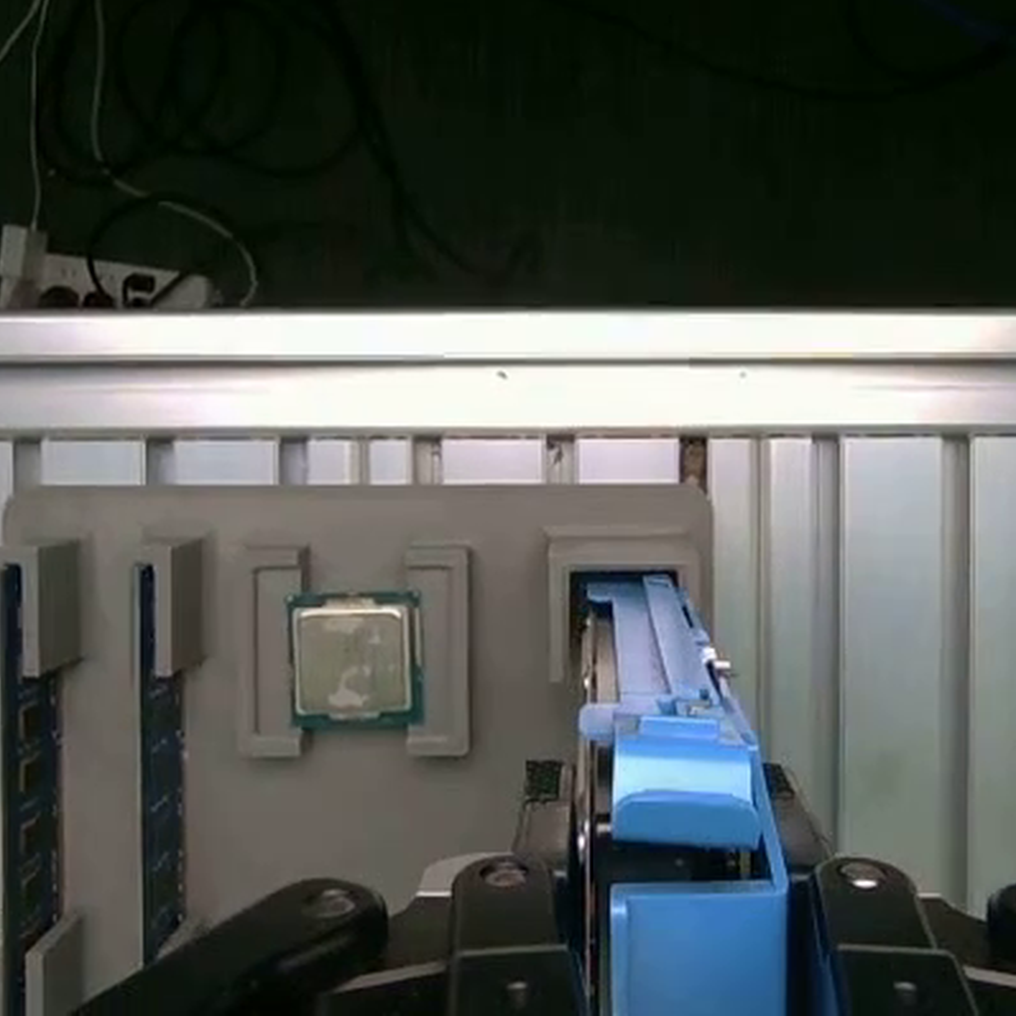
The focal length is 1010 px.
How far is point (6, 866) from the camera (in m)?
0.267
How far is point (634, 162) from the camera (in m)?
1.141
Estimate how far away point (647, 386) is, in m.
0.305
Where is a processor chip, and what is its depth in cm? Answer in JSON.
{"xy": [356, 672], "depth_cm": 28.3}
